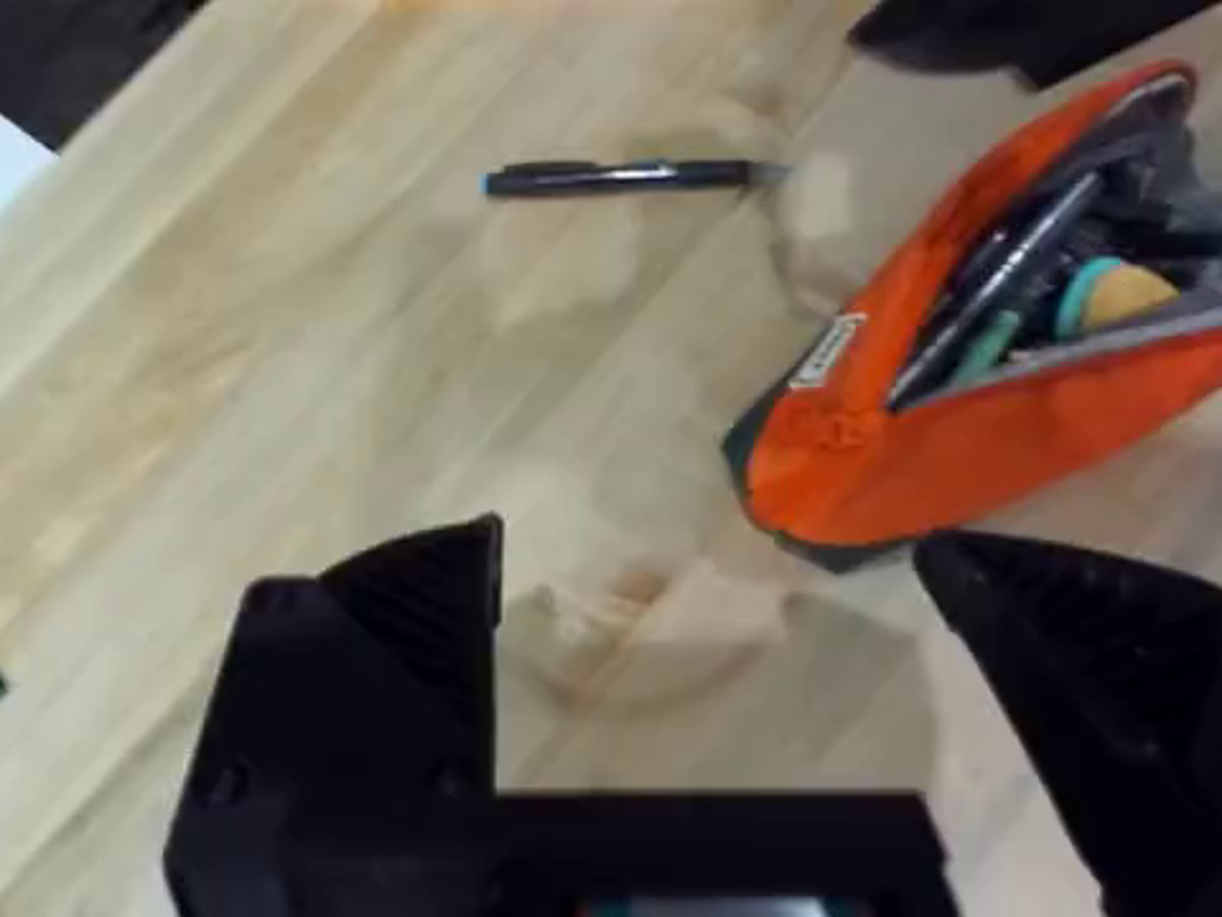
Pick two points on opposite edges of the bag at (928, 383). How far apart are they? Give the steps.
Real size ≈ 22.8 cm
Endpoints: (743, 505), (1217, 193)
Size in the image = √((1217 - 743)² + (505 - 193)²) = 567 px
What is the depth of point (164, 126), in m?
0.51
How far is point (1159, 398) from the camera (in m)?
0.33
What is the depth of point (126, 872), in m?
0.40
